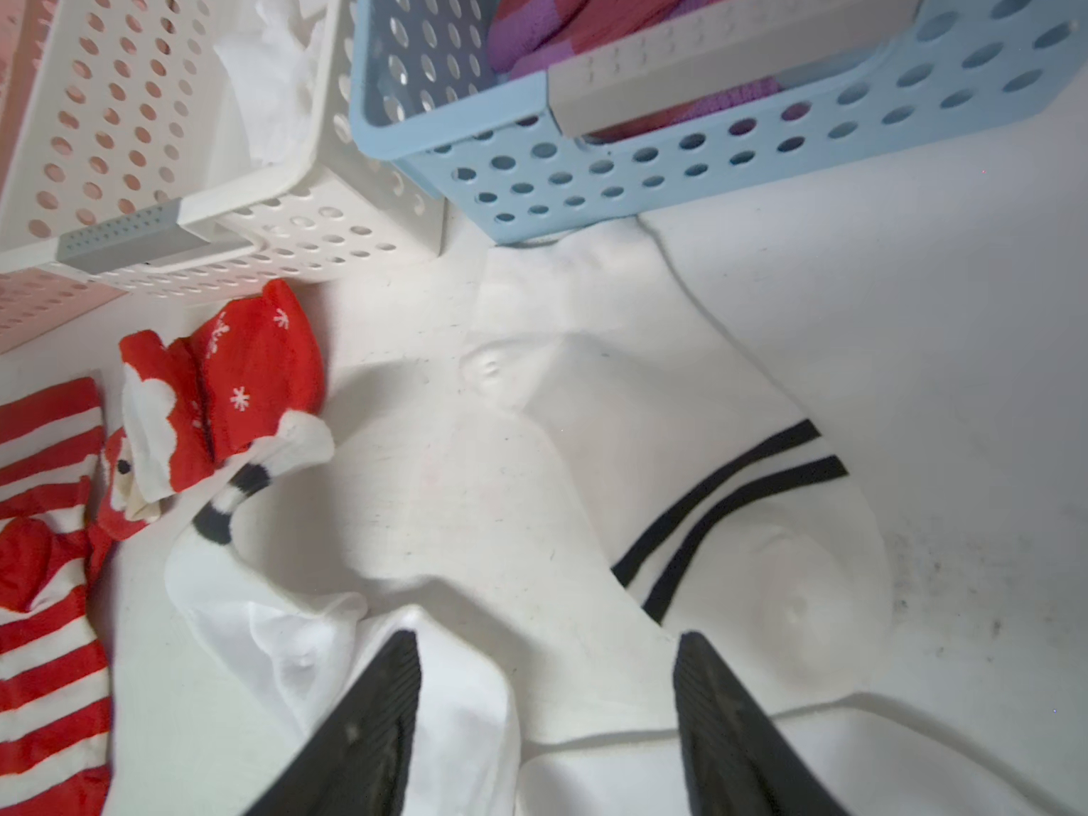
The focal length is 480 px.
Question: Suppose the arm on whichever side of the frame is closer handles the white basket seen at x=133, y=136. Is that the right-side arm?
Answer: no

Question: Moving the blue basket seen at x=1010, y=26 the least distance sideways to touch a side border, which border, left or right, would it touch?
Answer: right

